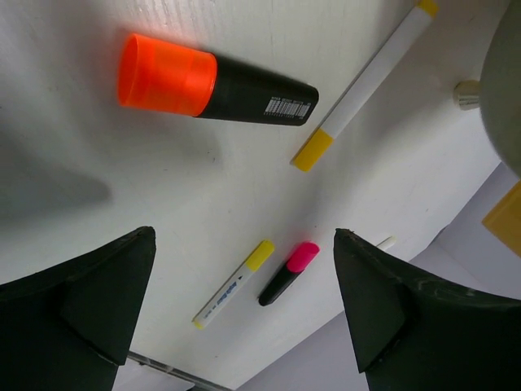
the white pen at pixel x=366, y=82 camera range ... 20 cm
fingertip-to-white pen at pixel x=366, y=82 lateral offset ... 7 cm to the right
